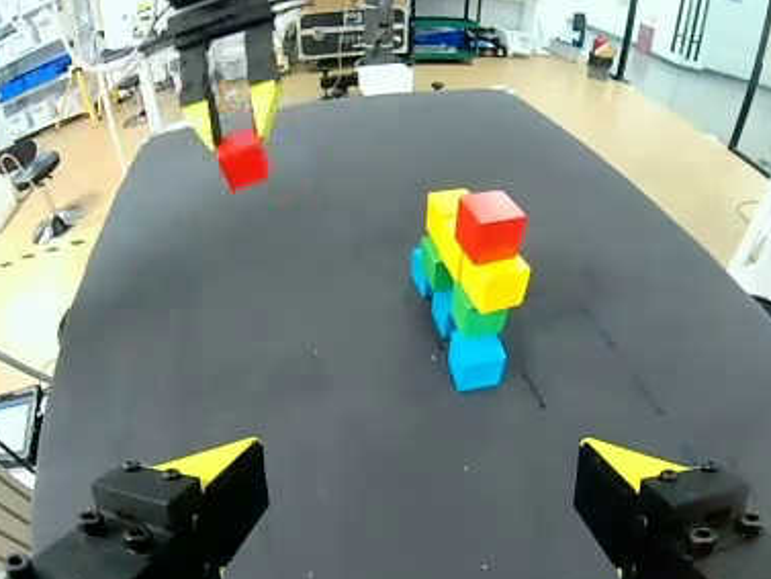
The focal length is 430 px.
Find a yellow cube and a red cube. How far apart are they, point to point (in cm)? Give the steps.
Yellow cube: at (493, 287), depth ~ 25.0 cm
Red cube: at (489, 226), depth ~ 23.3 cm
Gap in the image plane ~ 3.3 cm
Depth gap = 25.0 - 23.3 = 1.7 cm
Distance = sqrt(gap in the image plane**2 + depth gap**2) = sqrt(3.3**2 + 1.7**2) = 3.7 cm
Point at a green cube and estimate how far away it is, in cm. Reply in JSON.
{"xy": [471, 324], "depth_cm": 27.6}
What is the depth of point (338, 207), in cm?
44.2
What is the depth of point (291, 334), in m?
0.32
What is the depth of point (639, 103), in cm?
336.0
